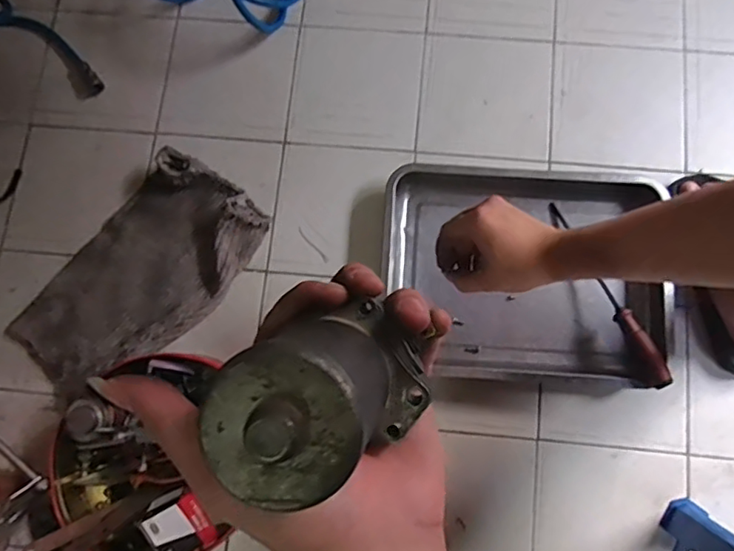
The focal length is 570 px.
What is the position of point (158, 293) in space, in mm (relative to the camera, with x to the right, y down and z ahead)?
(-296, 26, 831)

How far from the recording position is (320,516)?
0.20 meters

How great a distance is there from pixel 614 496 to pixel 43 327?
814 mm

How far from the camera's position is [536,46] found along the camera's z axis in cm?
85.2

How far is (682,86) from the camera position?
828 millimetres

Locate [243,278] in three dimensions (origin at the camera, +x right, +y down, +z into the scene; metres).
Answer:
(-0.176, 0.005, 0.822)

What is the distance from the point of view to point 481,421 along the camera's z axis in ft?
2.48

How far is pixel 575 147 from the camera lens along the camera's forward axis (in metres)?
0.82

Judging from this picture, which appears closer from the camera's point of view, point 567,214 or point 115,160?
point 567,214

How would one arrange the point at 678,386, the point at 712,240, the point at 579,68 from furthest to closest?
the point at 579,68 → the point at 678,386 → the point at 712,240

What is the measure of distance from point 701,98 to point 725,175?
0.416ft

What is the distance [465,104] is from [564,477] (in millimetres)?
546

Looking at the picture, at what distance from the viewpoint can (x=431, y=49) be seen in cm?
86.4

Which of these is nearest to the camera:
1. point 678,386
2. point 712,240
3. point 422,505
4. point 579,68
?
point 422,505

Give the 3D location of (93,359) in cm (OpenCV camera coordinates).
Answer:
(-37.6, 11.6, 80.9)

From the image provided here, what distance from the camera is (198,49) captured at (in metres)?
0.91

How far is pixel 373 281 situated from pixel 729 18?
89.7cm

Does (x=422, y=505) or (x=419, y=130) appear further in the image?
(x=419, y=130)

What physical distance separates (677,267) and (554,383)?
0.34m

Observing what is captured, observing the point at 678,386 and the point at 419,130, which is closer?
the point at 678,386

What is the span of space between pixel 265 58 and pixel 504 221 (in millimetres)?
563

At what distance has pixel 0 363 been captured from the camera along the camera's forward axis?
2.720 feet

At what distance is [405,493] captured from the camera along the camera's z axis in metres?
0.22
